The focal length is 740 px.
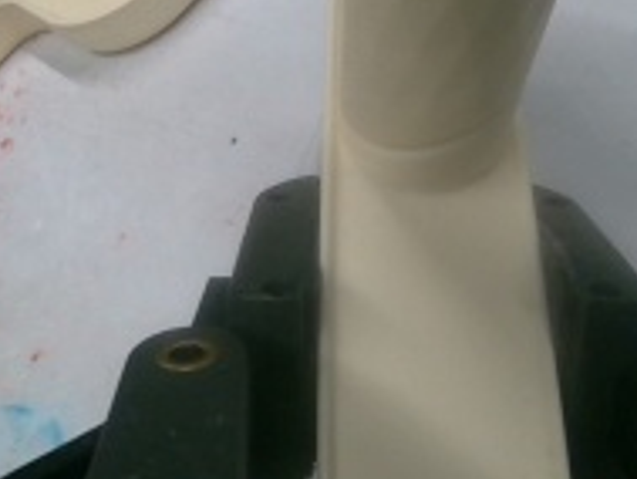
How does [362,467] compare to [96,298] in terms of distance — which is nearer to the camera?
[362,467]

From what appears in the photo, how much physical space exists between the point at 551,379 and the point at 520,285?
1.2 centimetres

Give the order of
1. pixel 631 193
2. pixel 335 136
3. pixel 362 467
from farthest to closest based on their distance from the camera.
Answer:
1. pixel 631 193
2. pixel 335 136
3. pixel 362 467

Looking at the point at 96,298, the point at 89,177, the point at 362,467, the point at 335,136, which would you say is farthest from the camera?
the point at 89,177

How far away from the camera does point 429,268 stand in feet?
0.294

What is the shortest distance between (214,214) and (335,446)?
13.9 centimetres

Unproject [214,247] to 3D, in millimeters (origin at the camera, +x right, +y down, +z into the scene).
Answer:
(-29, 2, 205)

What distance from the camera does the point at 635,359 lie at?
77 mm

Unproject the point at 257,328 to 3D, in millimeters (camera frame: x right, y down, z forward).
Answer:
(-6, 10, 80)

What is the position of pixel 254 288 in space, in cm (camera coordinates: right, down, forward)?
(-0.7, 0.5, 8.2)

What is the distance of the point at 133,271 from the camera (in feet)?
0.701

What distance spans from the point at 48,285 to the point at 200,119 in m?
0.069

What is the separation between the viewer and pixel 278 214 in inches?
3.94

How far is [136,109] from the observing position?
0.251m

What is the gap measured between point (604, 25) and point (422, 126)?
122mm

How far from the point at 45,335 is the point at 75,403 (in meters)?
0.028

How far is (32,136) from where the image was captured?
269mm

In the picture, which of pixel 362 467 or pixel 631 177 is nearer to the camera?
pixel 362 467

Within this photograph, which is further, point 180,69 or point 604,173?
point 180,69

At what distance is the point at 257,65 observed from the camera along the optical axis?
237 millimetres

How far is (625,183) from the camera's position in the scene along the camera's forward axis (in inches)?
6.42

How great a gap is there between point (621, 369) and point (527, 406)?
1.1cm

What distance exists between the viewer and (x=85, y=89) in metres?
0.269
